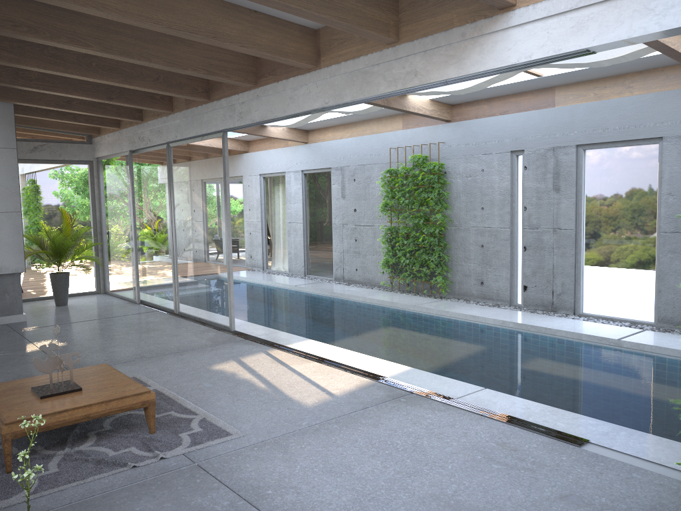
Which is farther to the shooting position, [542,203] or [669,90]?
[542,203]

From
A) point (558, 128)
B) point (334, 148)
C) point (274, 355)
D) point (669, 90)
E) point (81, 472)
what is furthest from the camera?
point (334, 148)

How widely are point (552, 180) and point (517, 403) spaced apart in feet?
15.4

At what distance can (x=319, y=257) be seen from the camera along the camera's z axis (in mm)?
13468

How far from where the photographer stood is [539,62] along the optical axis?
4251 millimetres

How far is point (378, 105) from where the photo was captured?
364 inches

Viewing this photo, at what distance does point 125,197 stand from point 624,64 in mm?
8326

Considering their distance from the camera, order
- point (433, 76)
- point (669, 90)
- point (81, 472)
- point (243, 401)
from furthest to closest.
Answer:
point (669, 90) > point (243, 401) > point (433, 76) > point (81, 472)

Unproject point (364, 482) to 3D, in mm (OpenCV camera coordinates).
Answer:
(153, 1431, 3717)

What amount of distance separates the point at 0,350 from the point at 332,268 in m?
7.10

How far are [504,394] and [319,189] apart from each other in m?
8.63

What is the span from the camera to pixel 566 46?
13.0 ft

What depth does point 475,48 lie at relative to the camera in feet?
14.9

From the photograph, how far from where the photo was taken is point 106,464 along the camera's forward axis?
4031 millimetres

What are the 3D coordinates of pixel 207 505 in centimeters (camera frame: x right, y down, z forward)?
(-79, 147, 348)

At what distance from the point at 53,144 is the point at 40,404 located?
8405 millimetres

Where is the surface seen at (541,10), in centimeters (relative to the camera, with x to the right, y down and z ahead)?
(139, -169, 408)

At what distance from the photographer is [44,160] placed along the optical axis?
11.2m

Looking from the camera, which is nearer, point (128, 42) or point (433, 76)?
point (433, 76)

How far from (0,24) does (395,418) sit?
4.87 meters

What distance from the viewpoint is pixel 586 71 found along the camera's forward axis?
7897 mm

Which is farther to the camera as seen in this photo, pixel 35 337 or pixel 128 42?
pixel 35 337

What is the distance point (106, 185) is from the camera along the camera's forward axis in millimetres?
11532
